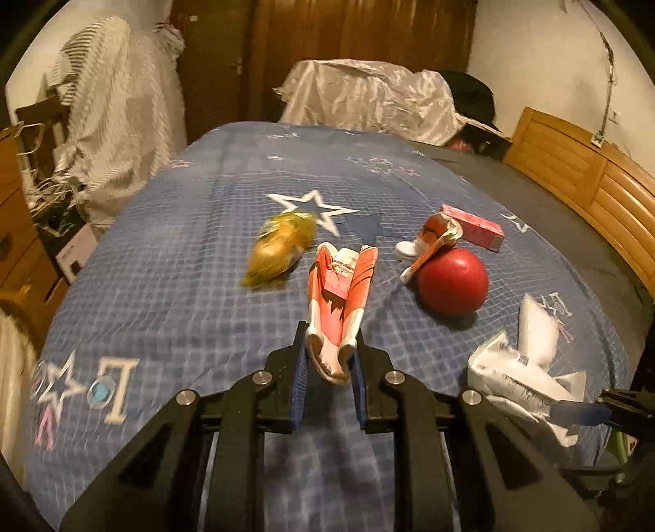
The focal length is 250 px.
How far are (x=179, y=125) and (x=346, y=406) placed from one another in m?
2.150

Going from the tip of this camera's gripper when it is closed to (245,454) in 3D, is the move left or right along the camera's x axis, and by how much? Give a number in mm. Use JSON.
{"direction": "left", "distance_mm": 21}

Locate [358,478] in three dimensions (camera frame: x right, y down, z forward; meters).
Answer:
(0.017, 0.122, 0.113)

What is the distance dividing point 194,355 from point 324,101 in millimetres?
1401

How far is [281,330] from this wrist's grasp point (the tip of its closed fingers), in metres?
0.077

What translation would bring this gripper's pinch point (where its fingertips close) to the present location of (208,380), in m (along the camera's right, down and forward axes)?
(-0.085, 0.040, 0.020)

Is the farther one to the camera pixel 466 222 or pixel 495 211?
pixel 495 211

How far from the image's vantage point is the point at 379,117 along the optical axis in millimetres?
1240

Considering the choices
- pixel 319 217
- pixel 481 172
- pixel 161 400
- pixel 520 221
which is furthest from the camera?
pixel 481 172

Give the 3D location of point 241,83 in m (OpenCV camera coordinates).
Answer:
(-0.802, -1.712, 1.692)

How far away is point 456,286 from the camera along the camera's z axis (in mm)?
212

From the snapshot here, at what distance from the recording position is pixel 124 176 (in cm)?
75.2

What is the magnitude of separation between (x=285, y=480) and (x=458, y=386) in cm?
15.0

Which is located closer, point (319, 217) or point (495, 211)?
point (319, 217)

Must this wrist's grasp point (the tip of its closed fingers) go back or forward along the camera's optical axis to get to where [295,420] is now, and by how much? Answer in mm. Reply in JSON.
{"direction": "back", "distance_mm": 62}

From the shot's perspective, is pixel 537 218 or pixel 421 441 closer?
pixel 421 441

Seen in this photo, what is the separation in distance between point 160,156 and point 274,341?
1.417 m

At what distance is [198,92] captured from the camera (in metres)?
1.594

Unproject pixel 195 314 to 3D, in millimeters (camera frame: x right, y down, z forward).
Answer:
(-117, 36, 196)

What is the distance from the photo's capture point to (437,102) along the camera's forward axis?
4.079 feet

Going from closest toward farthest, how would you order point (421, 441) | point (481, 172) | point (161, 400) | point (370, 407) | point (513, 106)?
point (421, 441), point (370, 407), point (161, 400), point (481, 172), point (513, 106)

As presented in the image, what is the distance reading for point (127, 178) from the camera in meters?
0.777

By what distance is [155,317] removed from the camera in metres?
0.182

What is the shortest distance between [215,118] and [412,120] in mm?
1727

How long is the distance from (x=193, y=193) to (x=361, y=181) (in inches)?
13.00

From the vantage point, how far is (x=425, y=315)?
235mm

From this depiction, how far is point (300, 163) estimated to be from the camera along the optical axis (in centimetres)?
53.7
